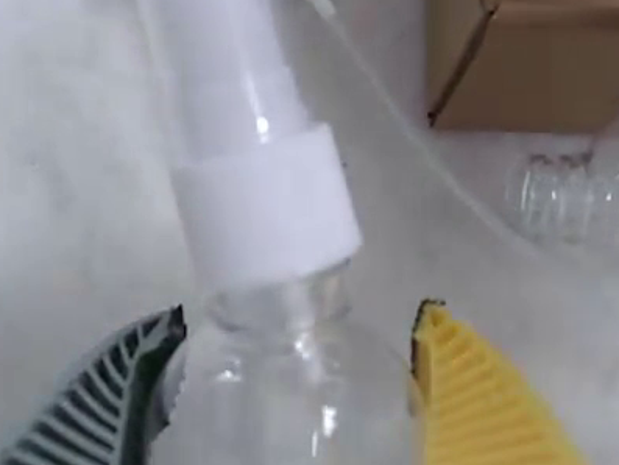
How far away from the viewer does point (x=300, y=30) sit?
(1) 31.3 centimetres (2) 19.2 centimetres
2
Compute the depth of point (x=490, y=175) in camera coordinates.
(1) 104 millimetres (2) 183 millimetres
2
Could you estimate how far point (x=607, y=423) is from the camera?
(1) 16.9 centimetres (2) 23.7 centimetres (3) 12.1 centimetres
1
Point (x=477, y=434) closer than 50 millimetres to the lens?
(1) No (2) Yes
1
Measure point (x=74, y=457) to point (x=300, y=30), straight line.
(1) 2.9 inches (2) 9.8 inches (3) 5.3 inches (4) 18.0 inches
3
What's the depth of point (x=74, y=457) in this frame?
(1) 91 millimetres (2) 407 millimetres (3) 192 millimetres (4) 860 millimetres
1
